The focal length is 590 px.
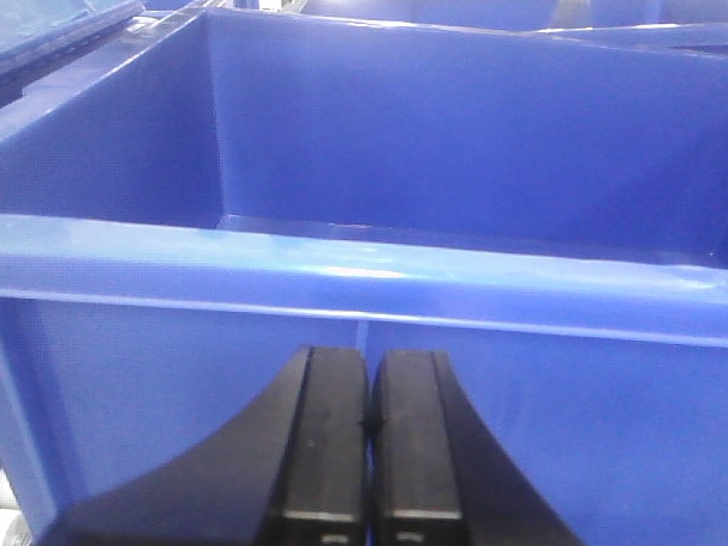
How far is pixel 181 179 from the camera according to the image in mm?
382

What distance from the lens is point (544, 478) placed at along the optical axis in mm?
220

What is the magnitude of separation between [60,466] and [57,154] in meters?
0.122

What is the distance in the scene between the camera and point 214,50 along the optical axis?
0.452 meters

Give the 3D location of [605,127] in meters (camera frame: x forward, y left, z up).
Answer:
(0.466, -0.190, 0.115)

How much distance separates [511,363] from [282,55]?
363 millimetres

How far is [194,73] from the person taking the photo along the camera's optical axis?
0.409 m

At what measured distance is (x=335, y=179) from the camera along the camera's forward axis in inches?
18.96

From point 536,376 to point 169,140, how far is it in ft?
0.951

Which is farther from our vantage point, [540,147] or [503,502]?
[540,147]

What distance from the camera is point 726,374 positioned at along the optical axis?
17.4cm

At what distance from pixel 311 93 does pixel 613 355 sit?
0.350 m

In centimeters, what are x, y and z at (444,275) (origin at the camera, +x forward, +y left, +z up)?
(14.3, -1.9, -0.1)

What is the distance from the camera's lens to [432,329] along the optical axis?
0.154 metres

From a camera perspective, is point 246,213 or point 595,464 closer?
point 595,464

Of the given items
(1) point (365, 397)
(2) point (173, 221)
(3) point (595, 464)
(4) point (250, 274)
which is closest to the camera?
(1) point (365, 397)

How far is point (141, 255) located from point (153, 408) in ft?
0.217

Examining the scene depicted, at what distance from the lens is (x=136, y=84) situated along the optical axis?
1.021 feet

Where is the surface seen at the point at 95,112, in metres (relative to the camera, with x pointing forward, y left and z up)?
(0.266, 0.123, 0.073)

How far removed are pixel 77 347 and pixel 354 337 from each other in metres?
0.082

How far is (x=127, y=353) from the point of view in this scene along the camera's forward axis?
6.71 inches

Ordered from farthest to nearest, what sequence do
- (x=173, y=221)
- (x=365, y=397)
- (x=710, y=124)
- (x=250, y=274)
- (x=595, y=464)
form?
(x=710, y=124) → (x=173, y=221) → (x=595, y=464) → (x=250, y=274) → (x=365, y=397)

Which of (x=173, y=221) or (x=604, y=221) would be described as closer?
(x=173, y=221)
